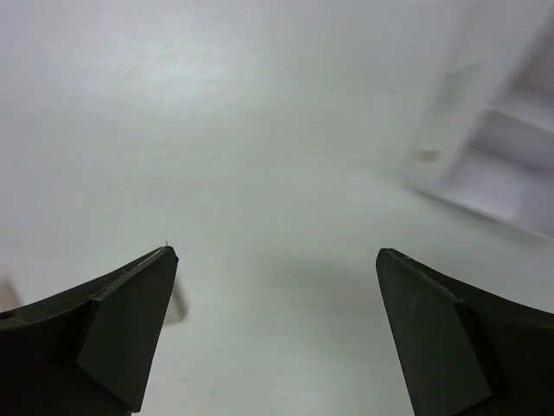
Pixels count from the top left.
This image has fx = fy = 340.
**Please report the distance between the lens and the white container near x=498, y=178. Reply in plain English.**
The z-distance from the camera to the white container near x=498, y=178 is 25.1 cm.

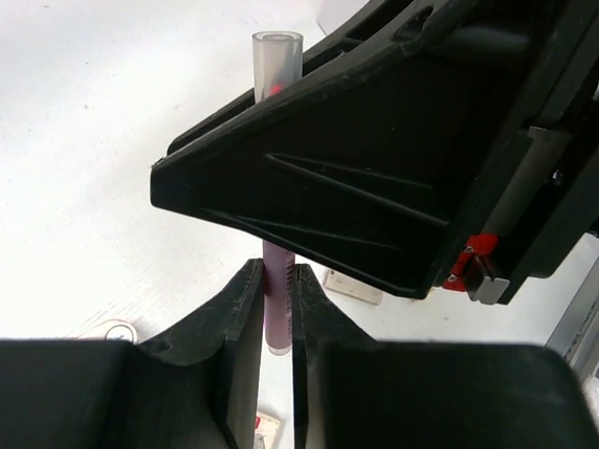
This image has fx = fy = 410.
**Please report the distance between the lens and the spot at pixel x=400, y=314. Reply in plain English.**
The z-distance from the camera to the spot at pixel x=400, y=314 is 38.5 cm.

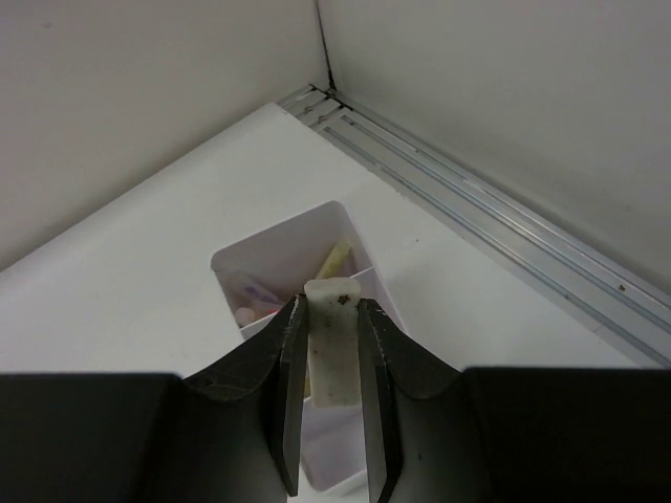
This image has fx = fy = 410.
**Please report the distance between the lens and the pink pen near x=250, y=294. Reply in plain English.**
The z-distance from the camera to the pink pen near x=250, y=294 is 28.5 cm.

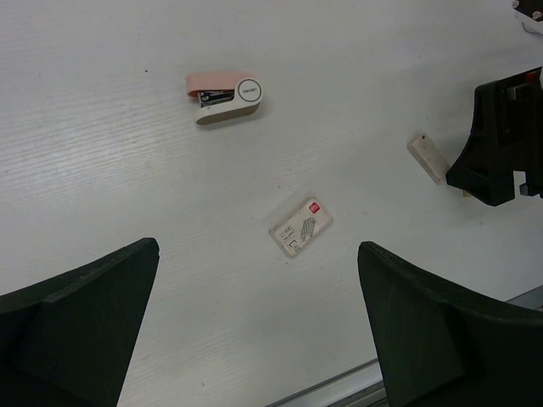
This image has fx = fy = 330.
**Please report the distance between the lens and the table near x=259, y=339. Reply in plain English.**
The z-distance from the camera to the table near x=259, y=339 is 30.8 cm.

